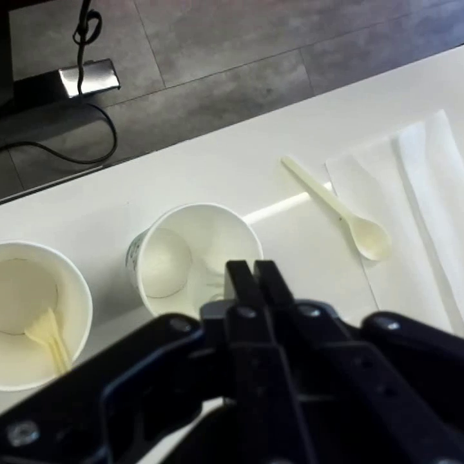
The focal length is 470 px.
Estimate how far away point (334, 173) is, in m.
0.467
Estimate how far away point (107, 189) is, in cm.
40.3
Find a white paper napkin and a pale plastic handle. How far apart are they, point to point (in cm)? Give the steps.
White paper napkin: pixel (401, 181), depth ≈ 49.0 cm
Pale plastic handle: pixel (286, 160), depth ≈ 45.0 cm
Difference in the image plane ≈ 12.9 cm
Depth difference = 49.0 - 45.0 = 4.0 cm
Total distance = √(difference in the image plane² + depth difference²) = √(12.9² + 4.0²) = 13.5 cm
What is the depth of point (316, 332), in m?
0.118
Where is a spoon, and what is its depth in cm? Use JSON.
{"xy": [372, 240], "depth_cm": 47.0}
